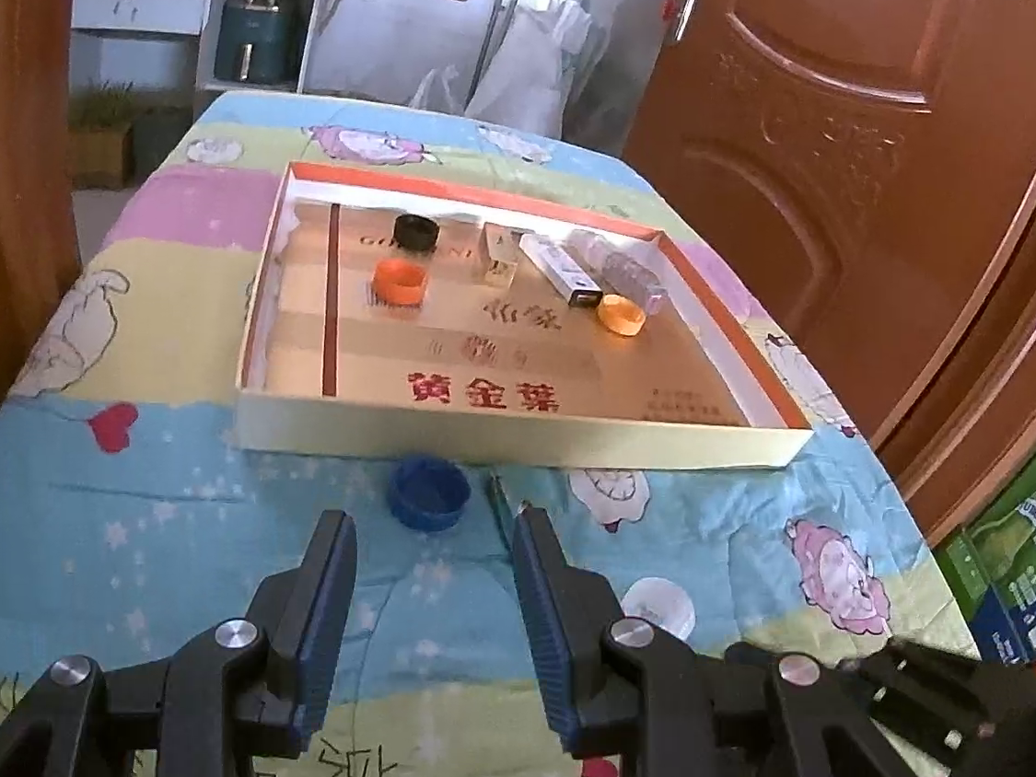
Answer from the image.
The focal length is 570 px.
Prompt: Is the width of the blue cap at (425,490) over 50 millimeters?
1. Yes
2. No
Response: 2.

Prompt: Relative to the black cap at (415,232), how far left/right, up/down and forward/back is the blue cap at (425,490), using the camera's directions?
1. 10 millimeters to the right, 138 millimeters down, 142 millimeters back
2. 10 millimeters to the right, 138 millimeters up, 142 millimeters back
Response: 1.

